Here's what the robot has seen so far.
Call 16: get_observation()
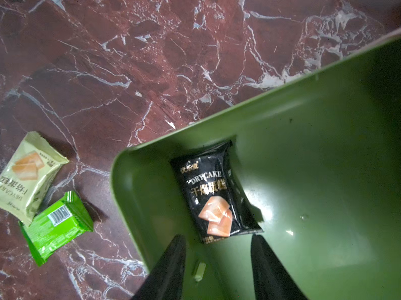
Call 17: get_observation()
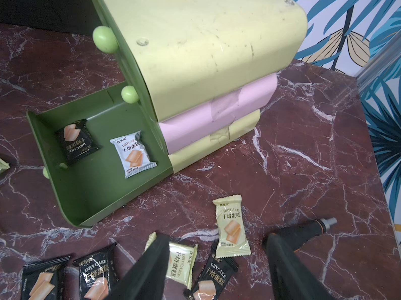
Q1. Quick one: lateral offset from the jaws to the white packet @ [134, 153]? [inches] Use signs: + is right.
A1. -6.1

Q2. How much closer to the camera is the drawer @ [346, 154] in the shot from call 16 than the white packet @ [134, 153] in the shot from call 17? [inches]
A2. 7.2

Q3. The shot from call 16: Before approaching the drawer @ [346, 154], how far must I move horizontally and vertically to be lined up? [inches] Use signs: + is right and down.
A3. [3.7, -1.1]

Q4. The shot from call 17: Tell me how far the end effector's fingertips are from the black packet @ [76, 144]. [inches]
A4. 13.1

